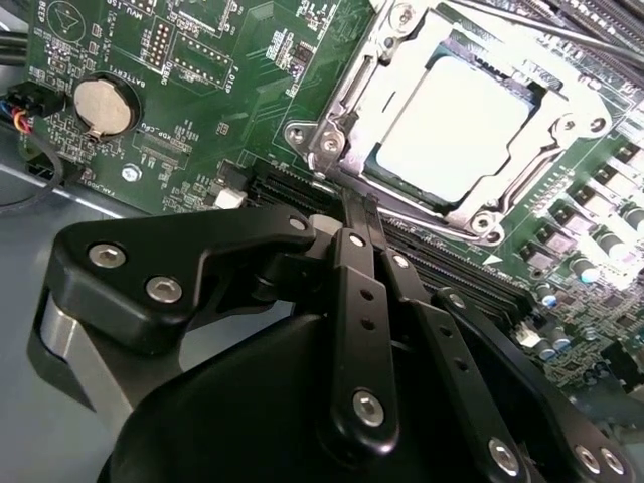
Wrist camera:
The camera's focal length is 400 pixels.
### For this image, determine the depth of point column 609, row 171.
14.9 centimetres, roughly.

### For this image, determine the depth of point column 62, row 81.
14.2 centimetres, roughly.

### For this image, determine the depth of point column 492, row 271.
18.2 centimetres, roughly.

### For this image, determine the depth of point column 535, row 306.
17.9 centimetres, roughly.

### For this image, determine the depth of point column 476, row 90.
13.0 centimetres, roughly.

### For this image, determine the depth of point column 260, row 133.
15.0 centimetres, roughly.

